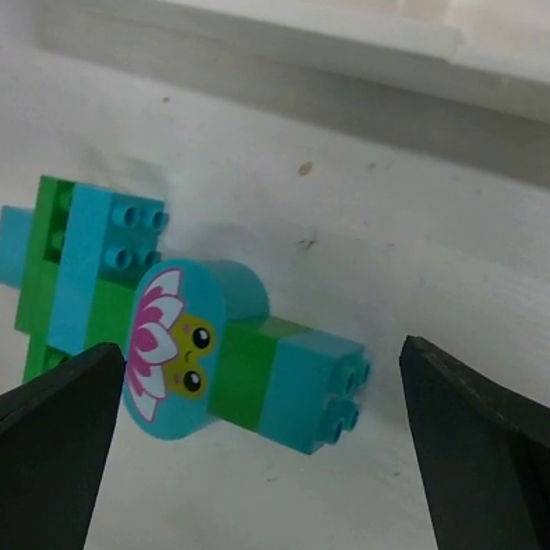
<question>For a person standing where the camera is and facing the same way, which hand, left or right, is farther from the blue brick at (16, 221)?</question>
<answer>Right.</answer>
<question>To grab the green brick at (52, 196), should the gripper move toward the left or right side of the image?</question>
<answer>Left.</answer>
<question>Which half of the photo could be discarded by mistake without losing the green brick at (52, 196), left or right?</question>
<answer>Right.</answer>
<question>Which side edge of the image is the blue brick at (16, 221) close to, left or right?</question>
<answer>Left.</answer>
